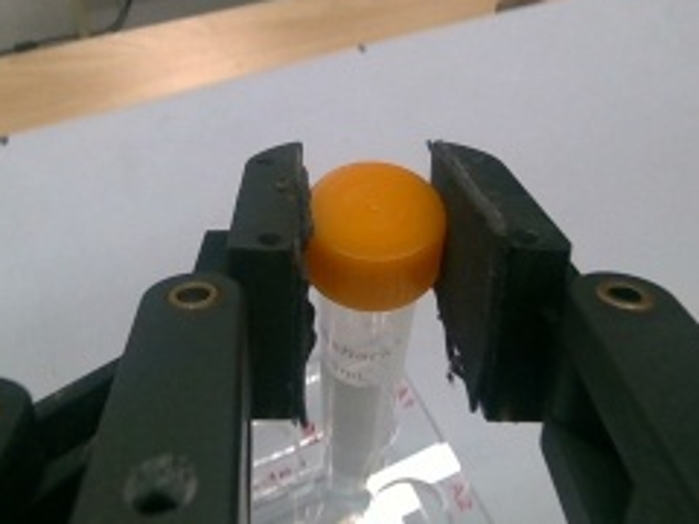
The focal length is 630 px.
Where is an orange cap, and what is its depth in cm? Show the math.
Position in the image: (377, 211)
Edge pixels: (314, 231), (442, 243)
Size in the image = sqrt((442 - 314)**2 + (243 - 231)**2) = 129 px
Real size ~ 1.9 cm
Distance = focal length * real size / size in the image = 630 * 1.9 / 129 = 9.3 cm
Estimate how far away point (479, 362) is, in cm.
8.3
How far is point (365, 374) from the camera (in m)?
0.10
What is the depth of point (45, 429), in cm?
6.5
